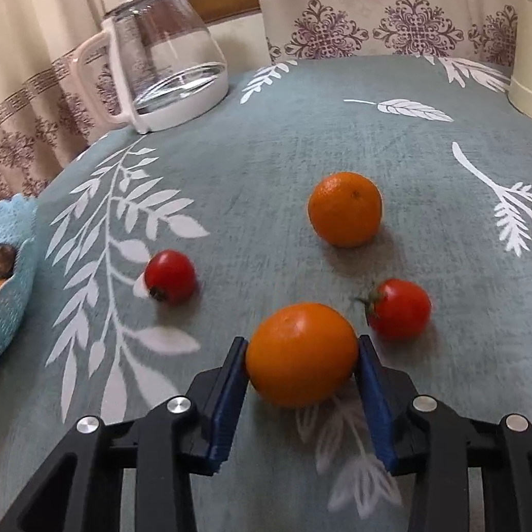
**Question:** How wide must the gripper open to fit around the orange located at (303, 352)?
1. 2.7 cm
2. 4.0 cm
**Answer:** 2

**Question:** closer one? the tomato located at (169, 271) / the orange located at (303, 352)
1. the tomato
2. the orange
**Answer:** 2

